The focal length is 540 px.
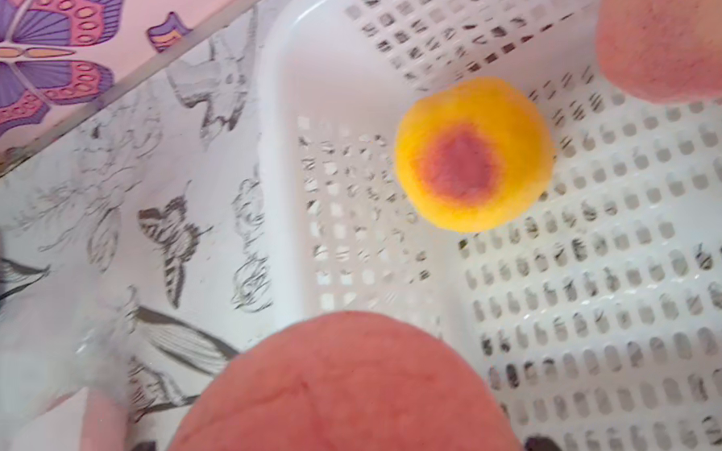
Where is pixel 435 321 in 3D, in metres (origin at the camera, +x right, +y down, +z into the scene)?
(0.038, 0.045, 0.291)

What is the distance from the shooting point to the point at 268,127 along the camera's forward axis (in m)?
0.26

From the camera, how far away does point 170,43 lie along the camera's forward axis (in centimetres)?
50.2

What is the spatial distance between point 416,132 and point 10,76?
46.2cm

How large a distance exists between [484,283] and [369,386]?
22.6cm

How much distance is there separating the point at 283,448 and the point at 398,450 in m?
0.01

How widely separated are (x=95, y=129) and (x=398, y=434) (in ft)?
1.76

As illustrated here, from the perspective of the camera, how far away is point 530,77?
0.29 metres

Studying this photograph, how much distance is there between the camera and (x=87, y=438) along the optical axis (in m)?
0.33

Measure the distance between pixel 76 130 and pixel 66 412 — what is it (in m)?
0.30

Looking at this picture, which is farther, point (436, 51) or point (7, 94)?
point (7, 94)

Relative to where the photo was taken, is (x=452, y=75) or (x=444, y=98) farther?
(x=452, y=75)

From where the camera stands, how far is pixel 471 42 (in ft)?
0.92

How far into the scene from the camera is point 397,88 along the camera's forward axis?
0.988 ft

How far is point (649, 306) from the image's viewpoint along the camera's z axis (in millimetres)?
255

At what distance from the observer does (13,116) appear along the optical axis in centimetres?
57.3

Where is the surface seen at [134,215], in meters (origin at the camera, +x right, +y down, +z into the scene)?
(-0.200, -0.010, 0.471)

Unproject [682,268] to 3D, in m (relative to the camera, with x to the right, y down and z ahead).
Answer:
(0.144, 0.017, 0.252)

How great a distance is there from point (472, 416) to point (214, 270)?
0.35 meters

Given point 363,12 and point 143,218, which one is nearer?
point 363,12

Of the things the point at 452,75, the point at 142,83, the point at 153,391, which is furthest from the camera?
the point at 142,83

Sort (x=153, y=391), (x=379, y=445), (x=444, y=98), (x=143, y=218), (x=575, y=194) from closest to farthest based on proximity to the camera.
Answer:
(x=379, y=445) < (x=444, y=98) < (x=575, y=194) < (x=153, y=391) < (x=143, y=218)

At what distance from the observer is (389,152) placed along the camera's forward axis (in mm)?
306
